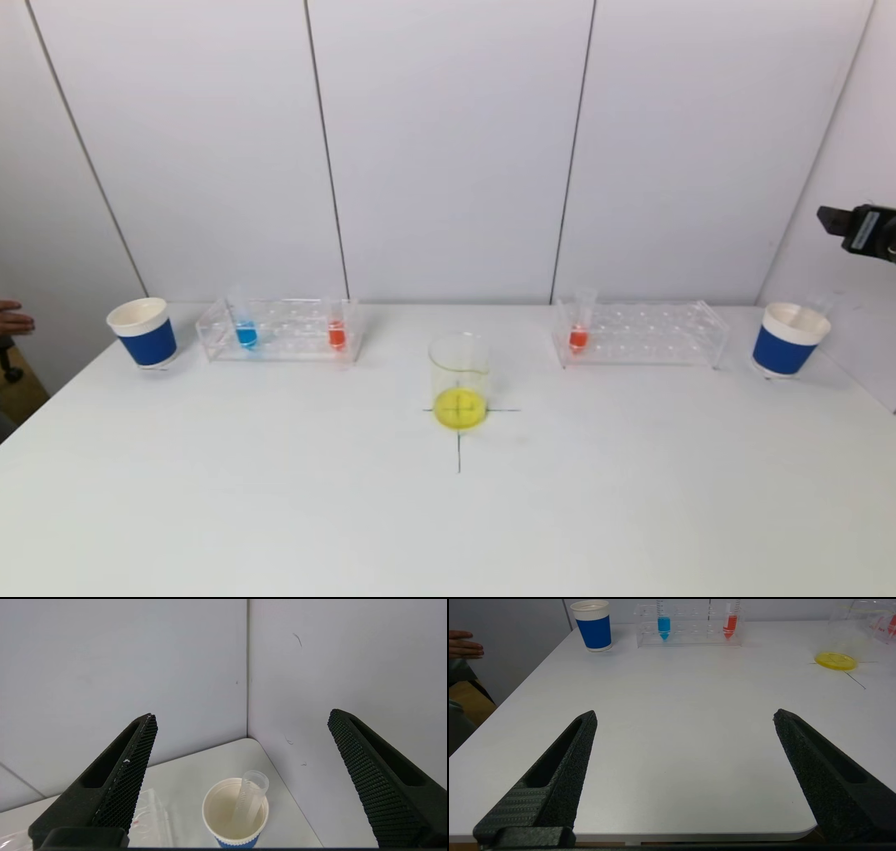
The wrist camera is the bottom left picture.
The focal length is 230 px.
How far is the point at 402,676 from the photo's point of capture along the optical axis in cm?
13.8

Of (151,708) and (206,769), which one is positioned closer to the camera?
(151,708)

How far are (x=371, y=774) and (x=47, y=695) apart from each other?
0.36 m

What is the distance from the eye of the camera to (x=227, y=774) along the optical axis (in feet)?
1.32

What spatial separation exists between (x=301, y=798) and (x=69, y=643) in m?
0.36

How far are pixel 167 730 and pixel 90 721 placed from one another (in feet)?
0.39

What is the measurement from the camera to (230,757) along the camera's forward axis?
427mm

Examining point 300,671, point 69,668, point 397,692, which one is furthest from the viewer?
point 69,668

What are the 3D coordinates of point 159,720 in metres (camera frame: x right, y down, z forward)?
(-0.111, -0.012, 0.383)

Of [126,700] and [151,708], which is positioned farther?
[151,708]

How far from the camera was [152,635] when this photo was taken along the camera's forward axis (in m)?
0.29

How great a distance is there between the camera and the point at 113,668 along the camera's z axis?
0.987 feet

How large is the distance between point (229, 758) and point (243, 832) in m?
0.18

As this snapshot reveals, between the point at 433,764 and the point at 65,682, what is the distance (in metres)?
0.37

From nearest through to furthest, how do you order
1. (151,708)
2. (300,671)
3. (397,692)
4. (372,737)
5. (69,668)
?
(372,737)
(397,692)
(300,671)
(69,668)
(151,708)

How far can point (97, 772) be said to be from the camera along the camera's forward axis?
8.6 centimetres

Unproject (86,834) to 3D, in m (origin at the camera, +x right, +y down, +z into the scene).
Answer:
(-0.037, 0.029, 0.060)

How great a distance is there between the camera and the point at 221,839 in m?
0.24

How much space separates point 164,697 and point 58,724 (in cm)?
15.5

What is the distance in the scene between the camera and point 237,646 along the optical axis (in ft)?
1.13

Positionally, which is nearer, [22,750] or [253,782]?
[253,782]

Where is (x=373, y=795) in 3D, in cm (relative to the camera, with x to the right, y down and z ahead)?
(5.8, 2.6, 8.8)

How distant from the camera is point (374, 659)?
0.15m
